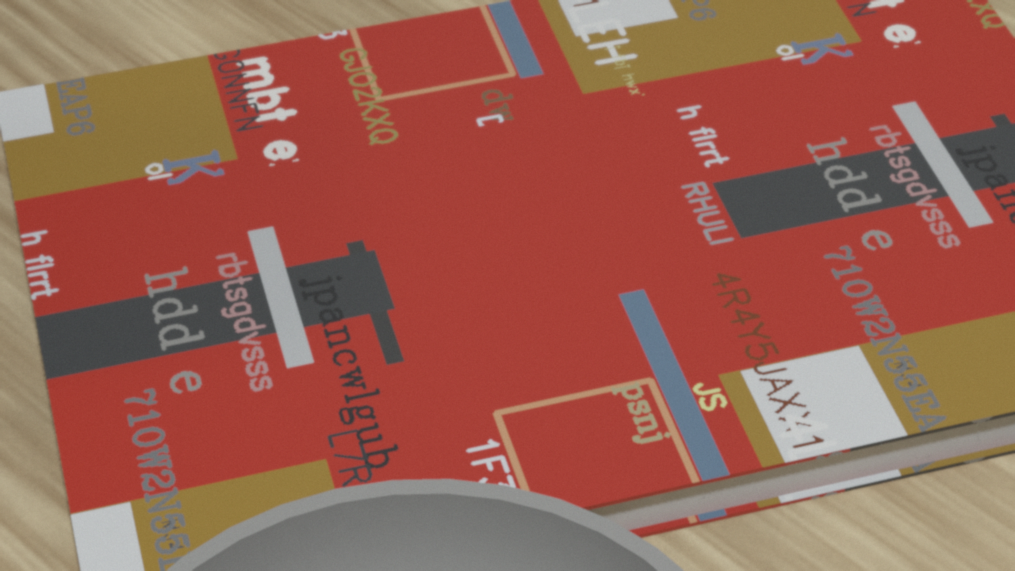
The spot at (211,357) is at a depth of 41 centimeters.
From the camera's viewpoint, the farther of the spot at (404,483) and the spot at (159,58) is the spot at (159,58).
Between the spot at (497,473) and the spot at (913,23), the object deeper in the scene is the spot at (913,23).
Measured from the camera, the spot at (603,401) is 40 centimeters away.
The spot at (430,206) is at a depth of 43 centimeters.
